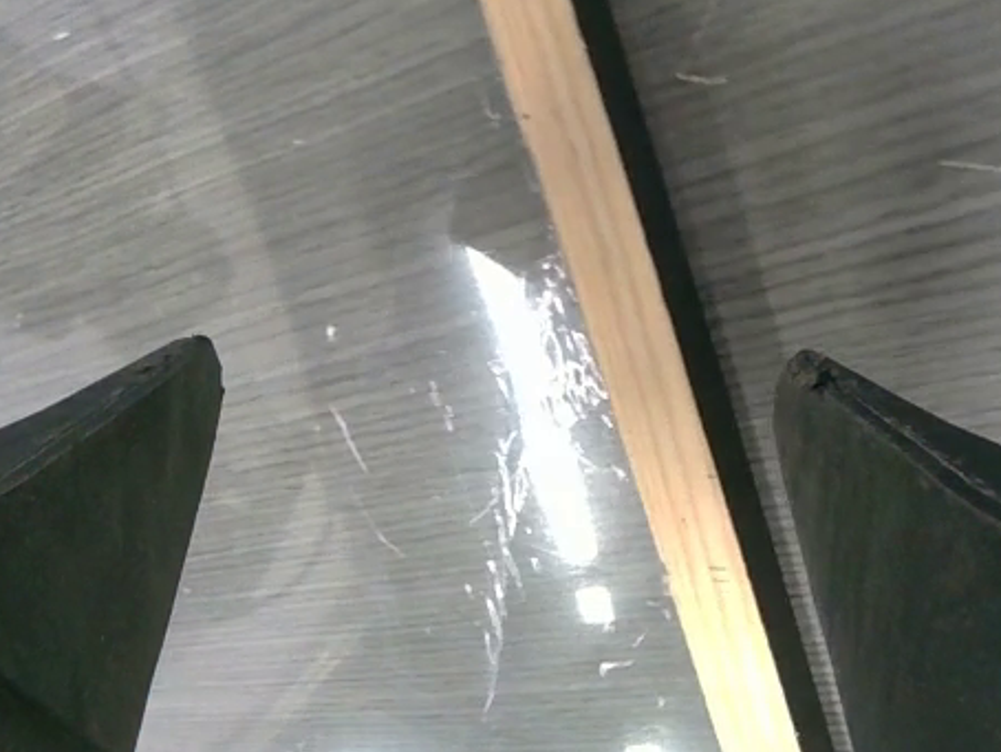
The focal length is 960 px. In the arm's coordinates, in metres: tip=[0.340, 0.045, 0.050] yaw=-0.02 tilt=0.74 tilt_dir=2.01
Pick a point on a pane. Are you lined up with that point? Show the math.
Pane: at (45, 91)
Where the gripper would land if lowered vertically: (567, 311)
Error right in the picture ≈ -0.126 m
Error up in the picture ≈ 0.040 m
Picture right, in the arm's axes = (cos(yaw), sin(yaw)) = (cos(-0.02), sin(-0.02)) = (1.000, -0.020)
Picture up, in the arm's axes = (-sin(yaw), cos(yaw)) = (0.020, 1.000)
Move = error right * picture right + error up * picture up = -0.126 * (1.000, -0.020) + 0.040 * (0.020, 1.000) = (-0.125, 0.043) m
Goal = tip + move = (0.340, 0.045) + (-0.125, 0.043) = (0.215, 0.088) m
Length of the move = sqrt((-0.125)^2 + 0.043^2) = 0.132 m
Lined up (within 0.02 m)? 0.132 >= 0.02, so no
